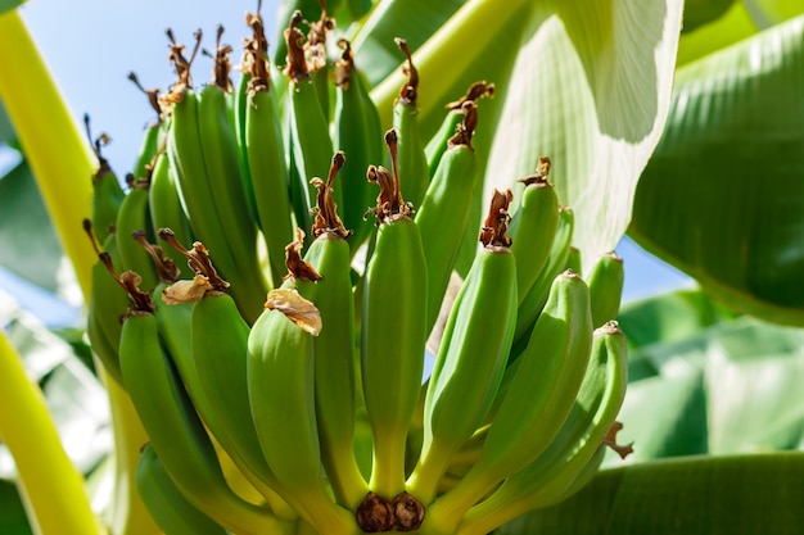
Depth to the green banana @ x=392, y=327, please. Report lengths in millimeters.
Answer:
679 millimeters.
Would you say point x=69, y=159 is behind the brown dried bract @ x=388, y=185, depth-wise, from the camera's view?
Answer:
Yes.
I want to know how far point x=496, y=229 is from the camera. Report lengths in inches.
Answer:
27.3 inches.
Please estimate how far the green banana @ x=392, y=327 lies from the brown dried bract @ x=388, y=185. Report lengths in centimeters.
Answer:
7.0 centimeters.
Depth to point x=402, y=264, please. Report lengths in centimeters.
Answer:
68.0 centimeters.
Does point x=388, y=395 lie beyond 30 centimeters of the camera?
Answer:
Yes.
